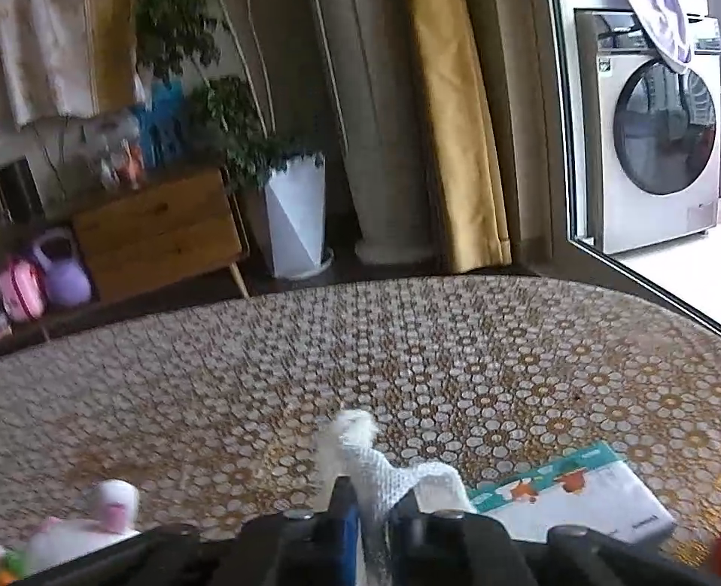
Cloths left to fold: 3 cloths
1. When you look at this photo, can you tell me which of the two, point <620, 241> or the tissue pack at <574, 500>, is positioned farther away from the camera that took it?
Between the tissue pack at <574, 500> and point <620, 241>, the one that lies farther from the camera is point <620, 241>.
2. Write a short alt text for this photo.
A gripper holds a piece of white fabric over a patterned table in a home, with a potted plant and a washing machine in the background.
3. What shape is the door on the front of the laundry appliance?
Round
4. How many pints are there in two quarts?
4 pints
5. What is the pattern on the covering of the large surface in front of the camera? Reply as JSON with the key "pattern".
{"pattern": "flowers"}
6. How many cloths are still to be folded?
3 cloths
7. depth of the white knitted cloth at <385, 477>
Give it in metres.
Measured from the camera, the white knitted cloth at <385, 477> is 0.12 metres away.
